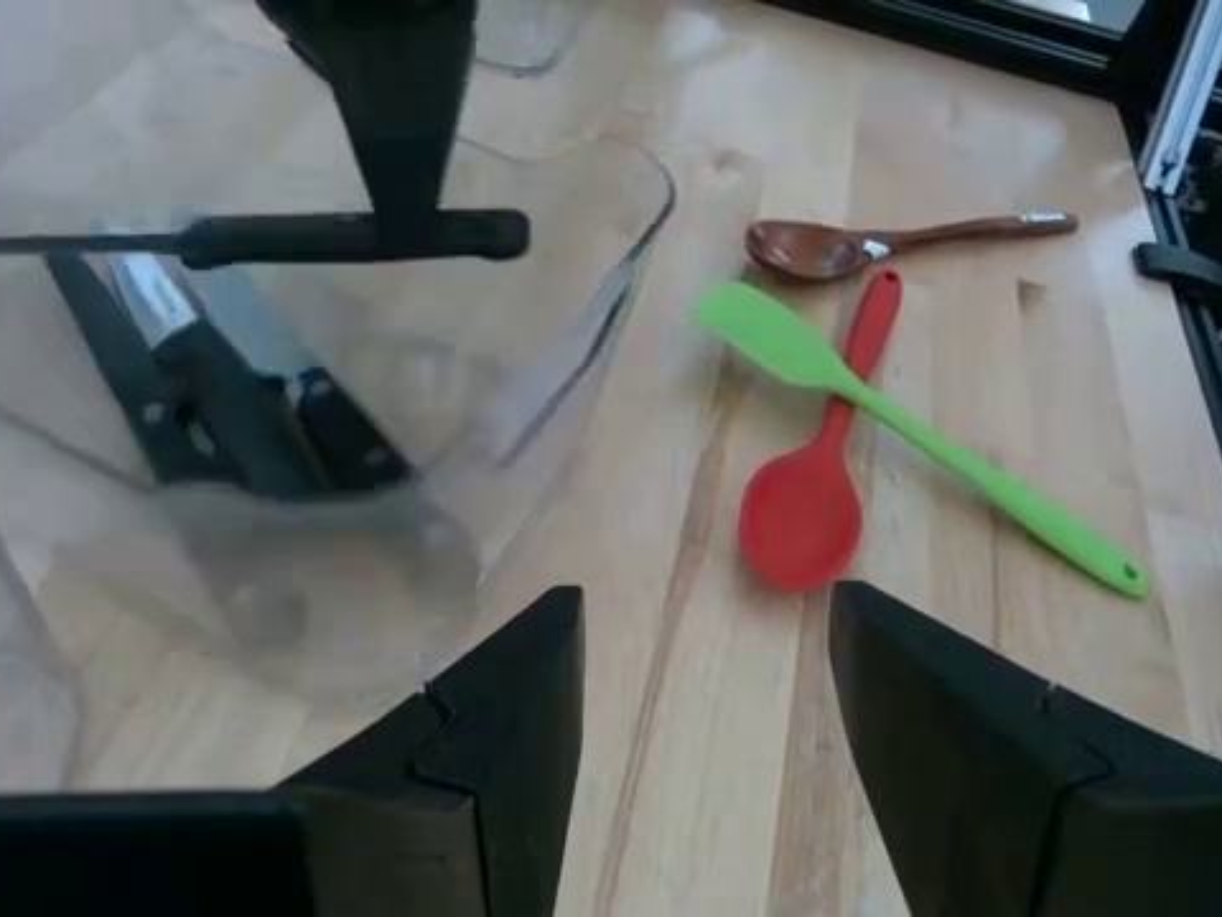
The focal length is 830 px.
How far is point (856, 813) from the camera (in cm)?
23.2
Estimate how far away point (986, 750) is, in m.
0.068
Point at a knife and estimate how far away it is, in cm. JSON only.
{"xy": [469, 233], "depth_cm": 23.2}
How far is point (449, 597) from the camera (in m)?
0.256
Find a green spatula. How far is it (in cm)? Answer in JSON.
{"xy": [747, 317], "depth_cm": 32.8}
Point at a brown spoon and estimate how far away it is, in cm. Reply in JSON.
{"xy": [813, 253], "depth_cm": 37.9}
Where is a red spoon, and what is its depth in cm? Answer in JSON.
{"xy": [803, 508], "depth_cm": 28.4}
